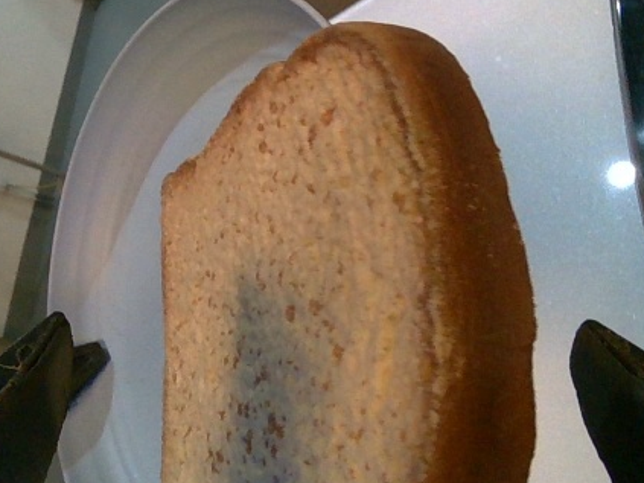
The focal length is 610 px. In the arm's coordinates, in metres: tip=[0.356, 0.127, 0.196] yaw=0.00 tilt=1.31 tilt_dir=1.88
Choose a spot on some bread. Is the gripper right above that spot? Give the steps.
Bread: at (332, 319)
Where the gripper would land: (331, 343)
Gap right in the picture: about 0.001 m
Gap up in the picture: about 0.004 m
Picture right, in the arm's axes = (cos(yaw), sin(yaw)) = (cos(0.00), sin(0.00)) = (1.000, 0.000)
Picture up, in the arm's axes = (-sin(yaw), cos(yaw)) = (0.000, 1.000)
Move = gap right * picture right + gap up * picture up = 0.001 * (1.000, 0.000) + 0.004 * (0.000, 1.000) = (0.001, 0.004) m
Goal = tip + move = (0.356, 0.127) + (0.001, 0.004) = (0.357, 0.131) m
Length of the move = sqrt(0.001^2 + 0.004^2) = 0.004 m
Lined up (within 0.02 m)? 0.004 < 0.02, so yes
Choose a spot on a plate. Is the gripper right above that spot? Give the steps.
Plate: at (121, 226)
Where the gripper would land: (331, 343)
Gap right in the picture: about -0.157 m
Gap up in the picture: about 0.119 m
Picture right, in the arm's axes = (cos(yaw), sin(yaw)) = (cos(0.00), sin(0.00)) = (1.000, 0.000)
Picture up, in the arm's axes = (-sin(yaw), cos(yaw)) = (0.000, 1.000)
Move = gap right * picture right + gap up * picture up = -0.157 * (1.000, 0.000) + 0.119 * (0.000, 1.000) = (-0.157, 0.119) m
Goal = tip + move = (0.356, 0.127) + (-0.157, 0.119) = (0.199, 0.246) m
Length of the move = sqrt((-0.157)^2 + 0.119^2) = 0.197 m
Lined up (within 0.02 m)? 0.197 >= 0.02, so no
